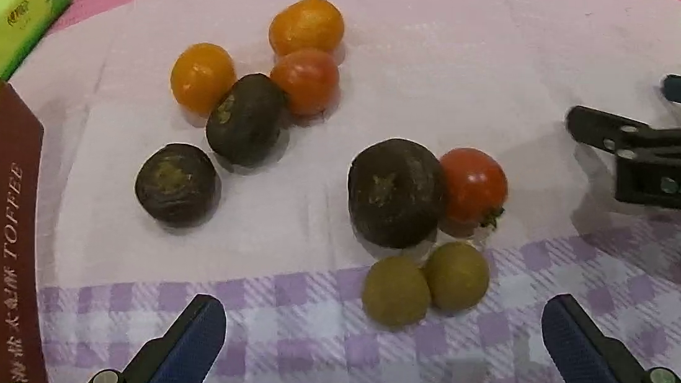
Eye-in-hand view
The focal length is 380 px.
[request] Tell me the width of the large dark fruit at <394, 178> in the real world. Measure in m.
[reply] Maybe 0.035 metres.
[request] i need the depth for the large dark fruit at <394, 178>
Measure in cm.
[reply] Estimated at 13.1 centimetres.
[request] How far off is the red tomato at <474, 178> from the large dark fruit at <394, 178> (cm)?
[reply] Close to 3.0 centimetres.
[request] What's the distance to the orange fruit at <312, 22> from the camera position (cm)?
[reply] It's roughly 17.6 centimetres from the lens.
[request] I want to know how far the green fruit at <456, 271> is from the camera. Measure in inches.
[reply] Roughly 5.0 inches from the viewpoint.
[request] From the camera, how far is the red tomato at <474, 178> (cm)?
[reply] The depth is 13.7 centimetres.
